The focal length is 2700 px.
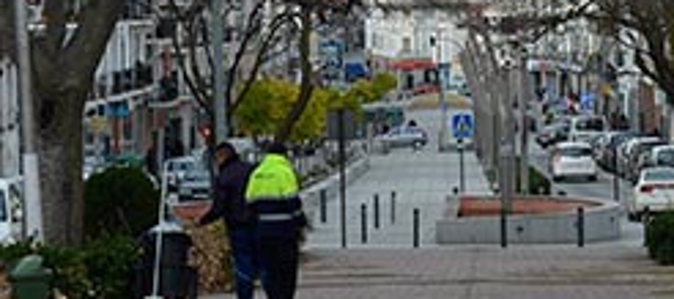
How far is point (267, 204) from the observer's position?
21625 millimetres

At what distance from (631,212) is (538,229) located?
481 inches

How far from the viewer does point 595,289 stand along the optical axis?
32.0m

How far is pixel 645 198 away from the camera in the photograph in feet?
194

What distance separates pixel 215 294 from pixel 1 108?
5106cm

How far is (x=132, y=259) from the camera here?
22875mm

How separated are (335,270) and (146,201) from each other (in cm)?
728

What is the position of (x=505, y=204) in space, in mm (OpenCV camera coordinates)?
(3407, 1108, 54531)

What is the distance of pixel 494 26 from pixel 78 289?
2642 centimetres

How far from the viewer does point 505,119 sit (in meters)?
64.2

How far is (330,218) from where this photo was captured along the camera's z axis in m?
62.7

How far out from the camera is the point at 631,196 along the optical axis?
6644cm

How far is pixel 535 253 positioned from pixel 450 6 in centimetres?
608

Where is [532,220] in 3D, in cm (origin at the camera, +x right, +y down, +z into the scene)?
(368, 134, 5069)

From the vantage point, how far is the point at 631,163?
79.2m

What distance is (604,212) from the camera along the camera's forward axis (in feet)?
170

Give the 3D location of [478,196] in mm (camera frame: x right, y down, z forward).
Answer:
(3447, 1138, 65875)
